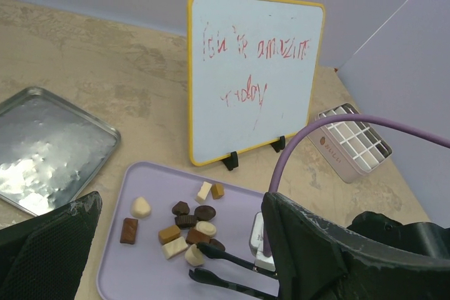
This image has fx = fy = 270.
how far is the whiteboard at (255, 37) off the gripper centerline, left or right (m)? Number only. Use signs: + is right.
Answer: +0.10
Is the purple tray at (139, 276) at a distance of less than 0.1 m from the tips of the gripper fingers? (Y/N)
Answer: N
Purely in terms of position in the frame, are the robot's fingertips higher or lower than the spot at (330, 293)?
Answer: higher
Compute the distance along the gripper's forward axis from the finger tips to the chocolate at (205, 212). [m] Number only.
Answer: 0.15
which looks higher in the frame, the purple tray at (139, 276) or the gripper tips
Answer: the gripper tips
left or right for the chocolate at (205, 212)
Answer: right
